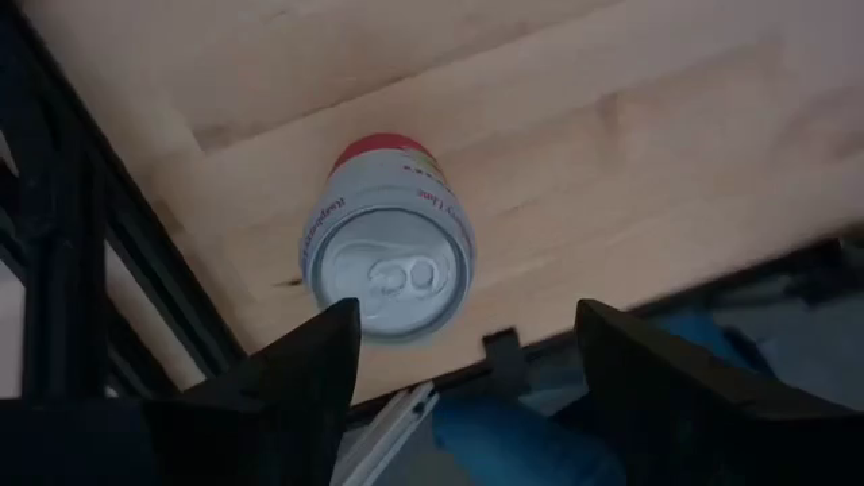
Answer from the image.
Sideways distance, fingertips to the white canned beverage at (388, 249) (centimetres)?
2.5 cm to the left

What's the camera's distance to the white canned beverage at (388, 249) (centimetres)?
about 13.6 cm

